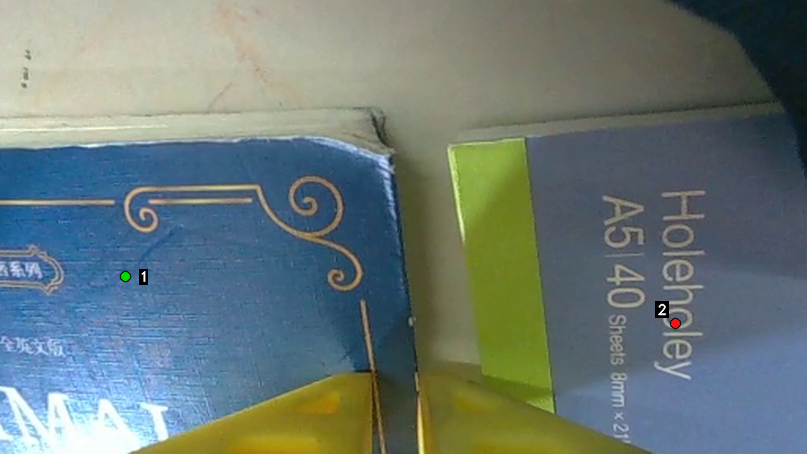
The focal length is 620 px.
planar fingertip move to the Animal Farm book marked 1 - Left 1.6 in and up 0.7 in.
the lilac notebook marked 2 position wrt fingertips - Right 1.4 in, up 0.7 in and back 0.2 in.
